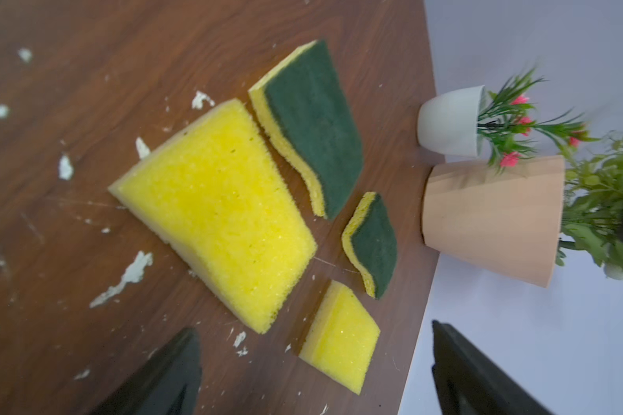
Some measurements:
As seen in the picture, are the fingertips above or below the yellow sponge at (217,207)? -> Below
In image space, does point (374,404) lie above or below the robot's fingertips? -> Below
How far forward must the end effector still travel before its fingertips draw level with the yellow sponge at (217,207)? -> Approx. 61 mm
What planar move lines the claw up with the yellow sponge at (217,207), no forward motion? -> Left 49 mm, then up 15 mm
